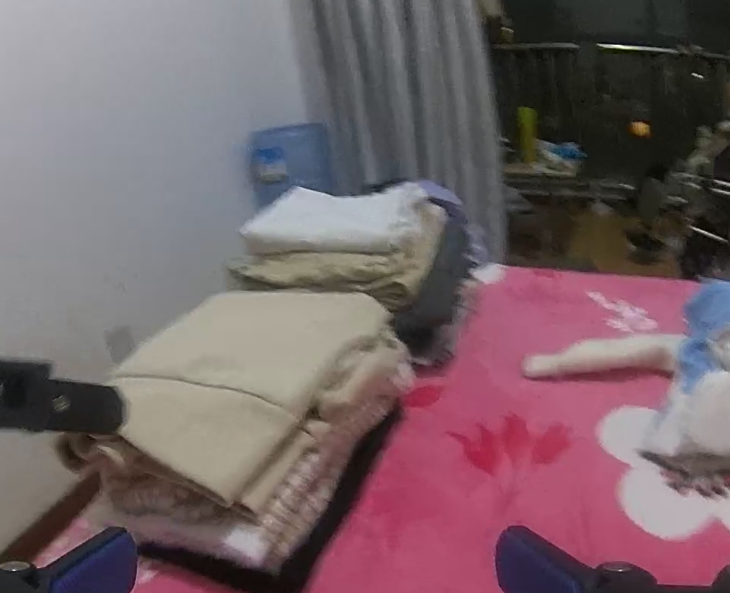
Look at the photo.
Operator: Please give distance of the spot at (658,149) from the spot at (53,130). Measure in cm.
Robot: 305.9 cm
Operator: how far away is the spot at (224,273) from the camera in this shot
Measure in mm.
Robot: 1740 mm
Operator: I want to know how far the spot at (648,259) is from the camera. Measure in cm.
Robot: 233.3 cm
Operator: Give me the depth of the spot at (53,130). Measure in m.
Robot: 1.153 m
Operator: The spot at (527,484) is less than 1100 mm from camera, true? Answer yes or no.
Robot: yes
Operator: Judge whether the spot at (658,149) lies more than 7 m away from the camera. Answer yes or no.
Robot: no
